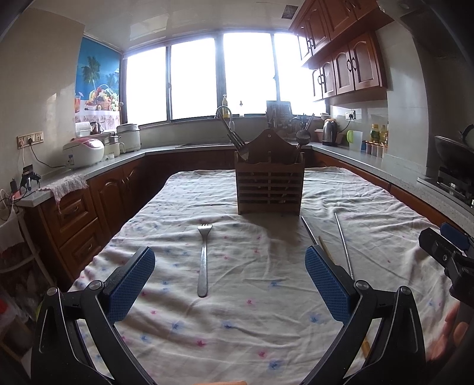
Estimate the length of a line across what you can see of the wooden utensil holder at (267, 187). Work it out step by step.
Real size ≈ 14.3 cm
Edges: (236, 183), (302, 183)
Size in the image = 302 − 236 = 66 px
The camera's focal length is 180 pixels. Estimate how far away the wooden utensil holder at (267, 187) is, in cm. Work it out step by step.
Depth = focal length × real size ÷ size in the image = 180 × 14.3 ÷ 66 = 39.0 cm
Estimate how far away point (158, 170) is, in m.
1.504
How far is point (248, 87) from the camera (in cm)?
188.9
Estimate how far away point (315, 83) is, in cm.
156.3
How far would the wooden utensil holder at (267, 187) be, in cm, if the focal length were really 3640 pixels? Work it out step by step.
Depth = focal length × real size ÷ size in the image = 3640 × 14.3 ÷ 66 = 788.7 cm
